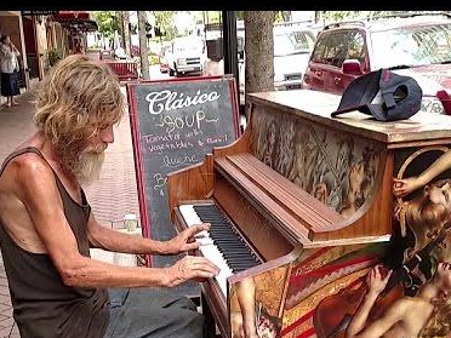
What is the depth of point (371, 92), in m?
2.46
